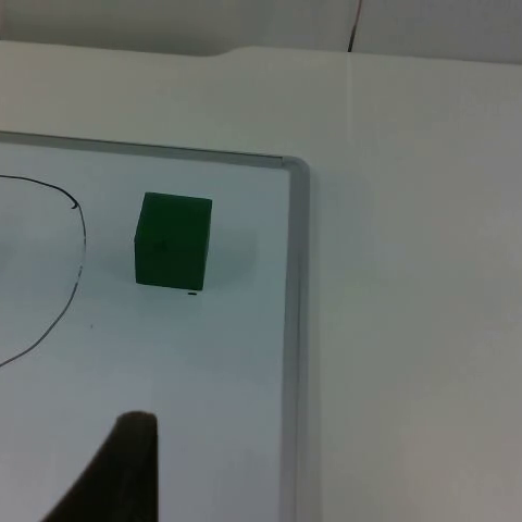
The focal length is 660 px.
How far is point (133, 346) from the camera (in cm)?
44.8
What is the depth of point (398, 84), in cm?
66.3
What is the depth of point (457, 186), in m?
0.56
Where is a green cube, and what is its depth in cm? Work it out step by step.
Position in the image: (172, 236)
Endpoints: (166, 287), (177, 196)
Size in the image = √((177 - 166)² + (287 - 196)²) = 92 px
True size ≈ 6.6 cm
Depth = focal length × true size / size in the image = 660 × 6.6 / 92 = 47.3 cm
